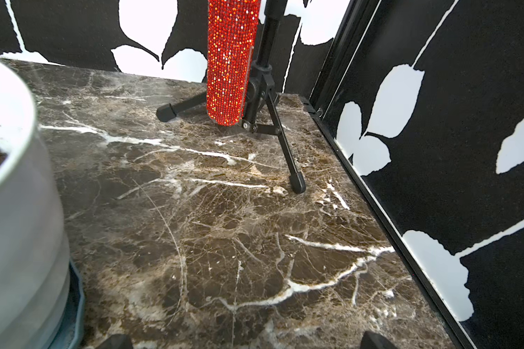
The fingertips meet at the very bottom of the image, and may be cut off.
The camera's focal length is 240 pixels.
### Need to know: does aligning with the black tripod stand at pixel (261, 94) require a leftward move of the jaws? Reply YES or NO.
NO.

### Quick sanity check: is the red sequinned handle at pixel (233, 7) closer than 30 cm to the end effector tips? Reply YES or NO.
YES.

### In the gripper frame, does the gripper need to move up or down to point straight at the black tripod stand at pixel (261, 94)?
Up.

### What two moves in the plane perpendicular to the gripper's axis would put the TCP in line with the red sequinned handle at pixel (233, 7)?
Left: 0.3 in; up: 5.2 in.

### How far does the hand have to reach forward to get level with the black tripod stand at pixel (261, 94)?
8.6 in.

